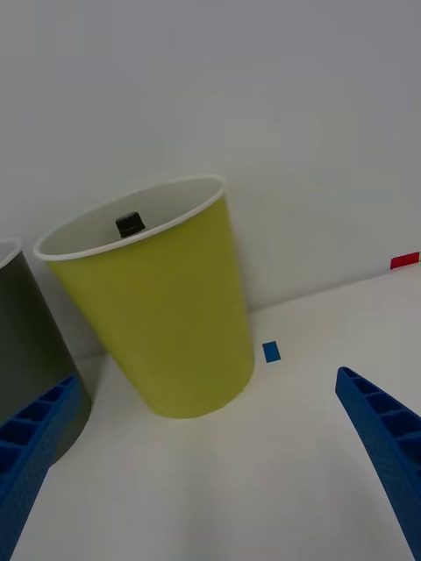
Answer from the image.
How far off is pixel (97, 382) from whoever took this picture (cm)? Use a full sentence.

Pixel (97, 382) lies at roughly 50.0 cm from the camera.

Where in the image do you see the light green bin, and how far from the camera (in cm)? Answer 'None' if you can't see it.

(167, 316), 32.1 cm

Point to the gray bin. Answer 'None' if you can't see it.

(31, 343)

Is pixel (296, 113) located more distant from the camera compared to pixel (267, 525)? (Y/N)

Y.

